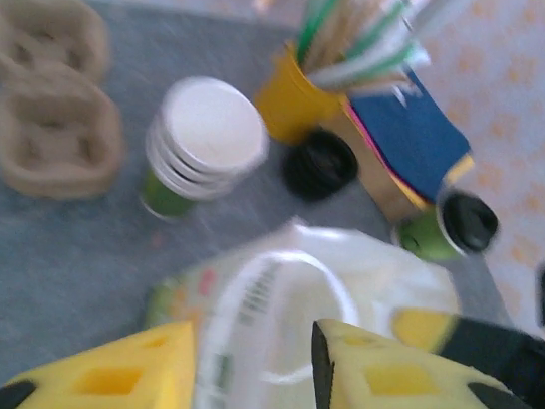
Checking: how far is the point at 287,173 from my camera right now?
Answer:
534 mm
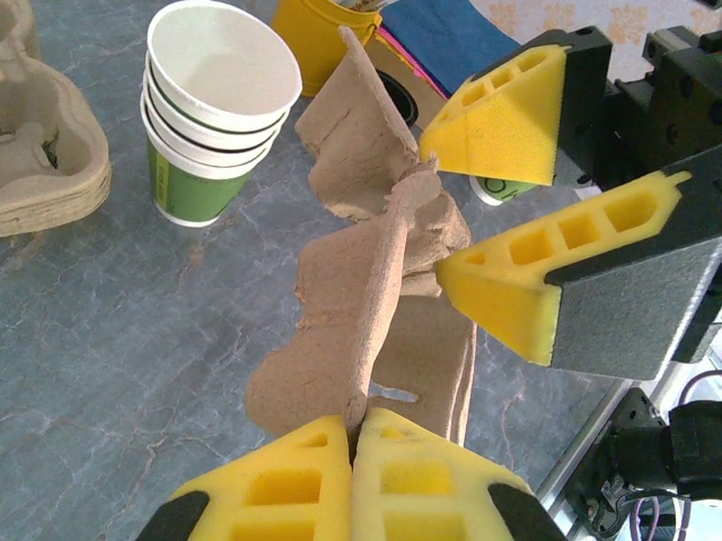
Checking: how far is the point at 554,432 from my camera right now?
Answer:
477 mm
